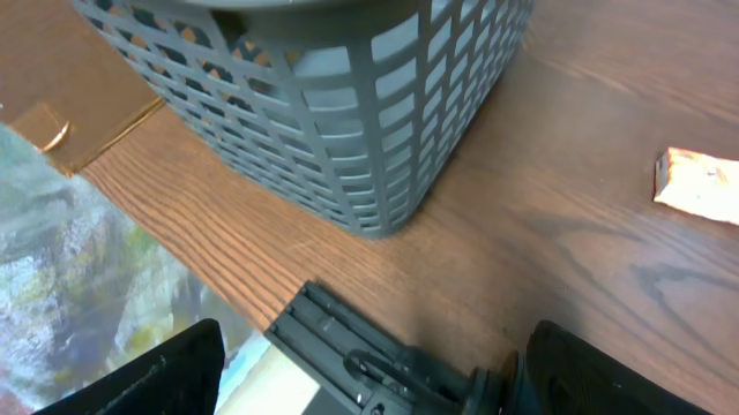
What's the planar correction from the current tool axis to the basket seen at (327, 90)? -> You'd move 2.0 cm left and 4.5 cm up.
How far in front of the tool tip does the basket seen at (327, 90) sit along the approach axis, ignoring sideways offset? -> 10.7 cm more.
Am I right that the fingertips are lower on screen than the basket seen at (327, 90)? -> Yes.
